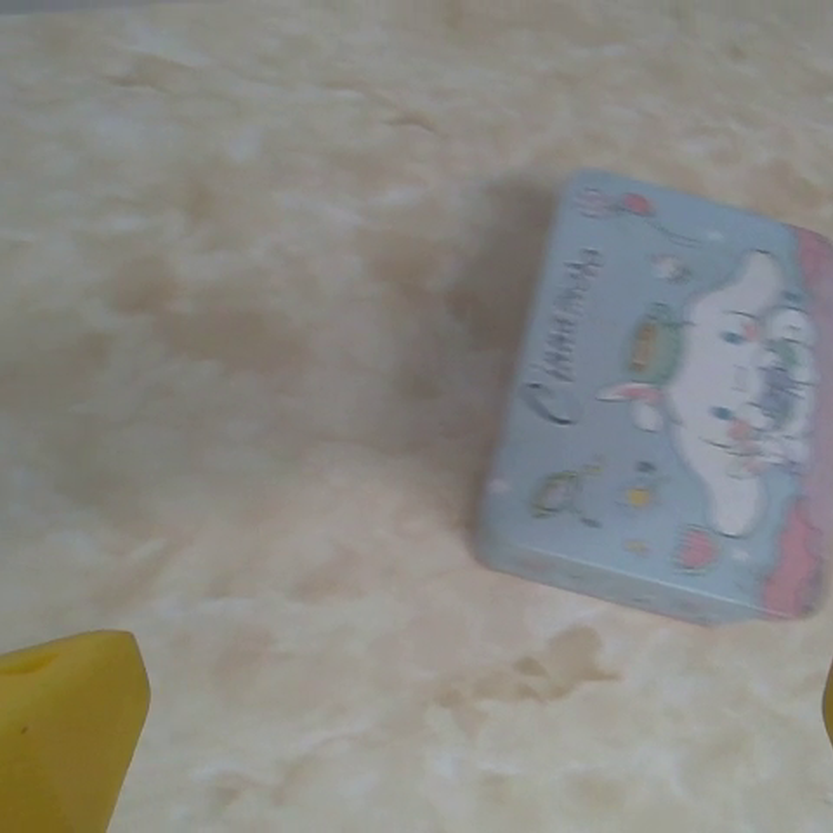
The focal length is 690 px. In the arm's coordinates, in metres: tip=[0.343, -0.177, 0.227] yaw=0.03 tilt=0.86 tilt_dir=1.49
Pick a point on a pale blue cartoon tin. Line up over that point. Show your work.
Pale blue cartoon tin: pixel (660, 481)
Going straight down, the gripper lands at: (419, 697)
Gap right in the picture ≈ 0.083 m
Gap up in the picture ≈ 0.076 m
Picture right, in the arm's axes = (cos(yaw), sin(yaw)) = (cos(0.03), sin(0.03)) = (1.000, 0.030)
Picture up, in the arm's axes = (-sin(yaw), cos(yaw)) = (-0.030, 1.000)
Move = gap right × picture right + gap up × picture up = 0.083 × (1.000, 0.030) + 0.076 × (-0.030, 1.000) = (0.081, 0.078) m
New position = tip + move = (0.343, -0.177) + (0.081, 0.078) = (0.424, -0.099) m
Length of the move = √(0.081² + 0.078²) = 0.112 m
Lined up to begin with (within 0.02 m)? 0.112 ≥ 0.02, so no
